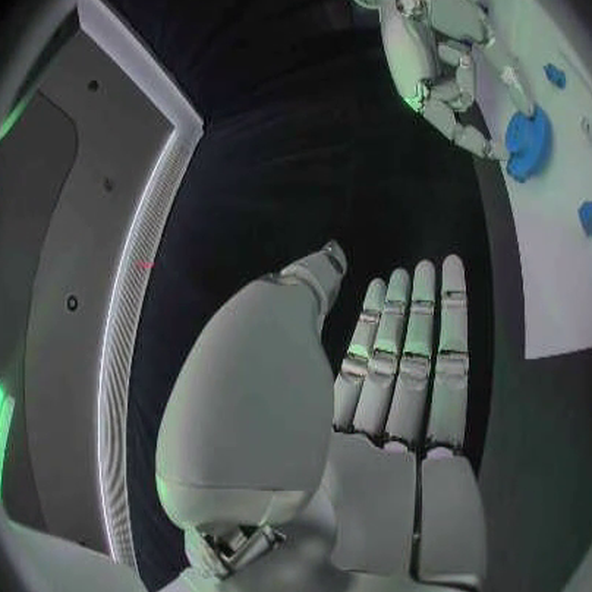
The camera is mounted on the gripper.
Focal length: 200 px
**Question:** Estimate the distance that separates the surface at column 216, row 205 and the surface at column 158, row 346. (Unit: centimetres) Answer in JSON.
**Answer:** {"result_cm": 70.1}

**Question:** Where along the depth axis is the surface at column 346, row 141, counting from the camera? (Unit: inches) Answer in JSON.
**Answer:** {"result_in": 27.8}

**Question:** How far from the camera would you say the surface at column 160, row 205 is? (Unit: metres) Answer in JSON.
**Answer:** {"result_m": 1.260}

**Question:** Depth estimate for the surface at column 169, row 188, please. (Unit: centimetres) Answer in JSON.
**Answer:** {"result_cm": 129.1}

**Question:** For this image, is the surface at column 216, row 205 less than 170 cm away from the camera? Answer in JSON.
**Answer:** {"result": true}

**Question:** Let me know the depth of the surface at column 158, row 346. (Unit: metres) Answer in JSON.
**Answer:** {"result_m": 0.976}

